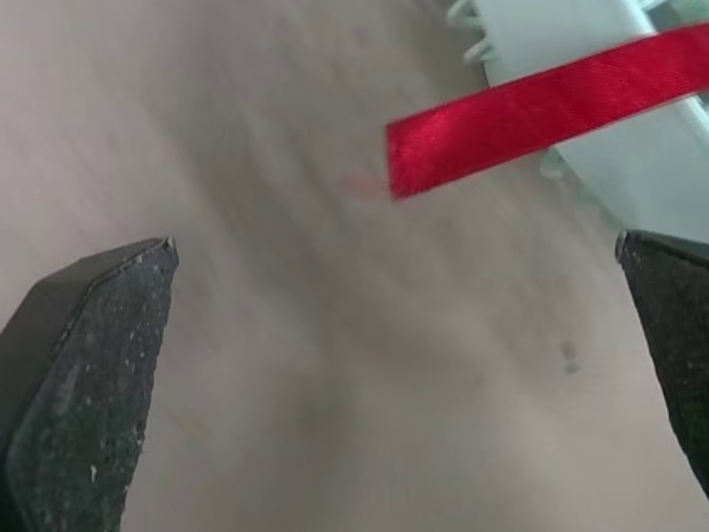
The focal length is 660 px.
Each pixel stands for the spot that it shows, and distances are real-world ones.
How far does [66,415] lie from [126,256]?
0.097 ft

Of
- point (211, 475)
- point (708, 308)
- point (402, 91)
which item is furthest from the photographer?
point (402, 91)

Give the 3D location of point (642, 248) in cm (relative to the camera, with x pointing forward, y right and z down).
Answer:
(9.8, 4.3, -0.3)

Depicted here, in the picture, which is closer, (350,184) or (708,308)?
(708,308)

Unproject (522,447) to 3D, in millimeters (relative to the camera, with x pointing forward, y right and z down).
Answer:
(142, 36, 38)

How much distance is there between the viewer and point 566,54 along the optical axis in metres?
0.092

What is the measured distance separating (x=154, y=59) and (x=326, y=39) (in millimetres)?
39

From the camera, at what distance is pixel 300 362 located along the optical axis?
0.126 m

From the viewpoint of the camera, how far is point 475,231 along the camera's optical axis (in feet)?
0.495

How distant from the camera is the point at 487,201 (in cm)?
15.4

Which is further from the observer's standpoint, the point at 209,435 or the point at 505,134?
the point at 209,435

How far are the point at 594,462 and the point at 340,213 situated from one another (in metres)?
0.080

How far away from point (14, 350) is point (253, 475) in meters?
0.060

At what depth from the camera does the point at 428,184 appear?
0.293 ft

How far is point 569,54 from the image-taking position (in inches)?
3.62

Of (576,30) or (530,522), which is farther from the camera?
(530,522)

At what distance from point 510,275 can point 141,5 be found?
99 millimetres

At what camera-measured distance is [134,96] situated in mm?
125

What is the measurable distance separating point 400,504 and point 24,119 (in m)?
0.099

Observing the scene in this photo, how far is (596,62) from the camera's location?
0.086 meters

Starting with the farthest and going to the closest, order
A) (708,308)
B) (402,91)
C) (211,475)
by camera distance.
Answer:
(402,91)
(211,475)
(708,308)

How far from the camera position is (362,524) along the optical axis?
0.405 ft

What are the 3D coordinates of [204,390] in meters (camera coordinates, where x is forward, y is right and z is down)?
(0.117, -0.026, 0.021)
